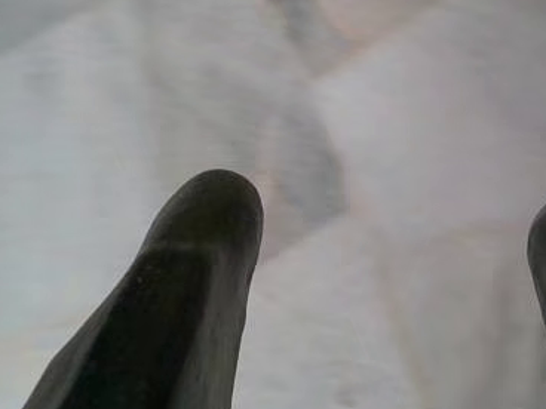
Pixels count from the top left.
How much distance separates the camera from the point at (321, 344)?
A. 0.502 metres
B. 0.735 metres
A

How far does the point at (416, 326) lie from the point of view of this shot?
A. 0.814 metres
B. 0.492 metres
B

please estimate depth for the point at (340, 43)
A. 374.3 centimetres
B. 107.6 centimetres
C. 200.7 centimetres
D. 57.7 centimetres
D

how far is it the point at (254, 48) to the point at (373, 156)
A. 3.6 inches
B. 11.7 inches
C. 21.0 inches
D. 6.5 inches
D

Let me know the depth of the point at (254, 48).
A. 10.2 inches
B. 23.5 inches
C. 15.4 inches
B

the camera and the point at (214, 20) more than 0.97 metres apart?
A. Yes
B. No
B

